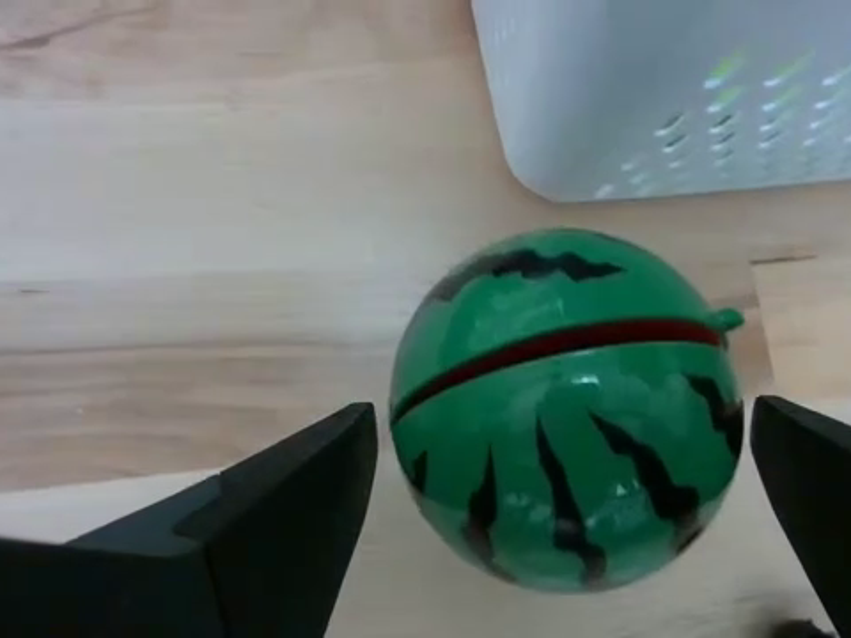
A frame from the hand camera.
**how far left-right is the white basket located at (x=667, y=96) relative to the hand**
0.6 inches to the right

**In this picture, how far from the camera is the white basket?**
3.6 inches

